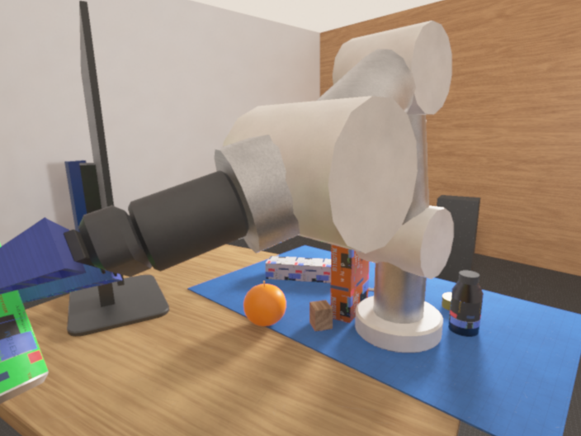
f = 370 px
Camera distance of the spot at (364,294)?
69.7 cm.
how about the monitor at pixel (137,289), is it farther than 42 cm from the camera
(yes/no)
Yes.
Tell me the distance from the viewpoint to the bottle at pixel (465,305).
58.7 cm.
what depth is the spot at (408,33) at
42.9 cm.
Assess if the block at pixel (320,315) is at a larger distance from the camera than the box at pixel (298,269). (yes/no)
No.
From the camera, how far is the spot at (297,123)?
24.9 cm.
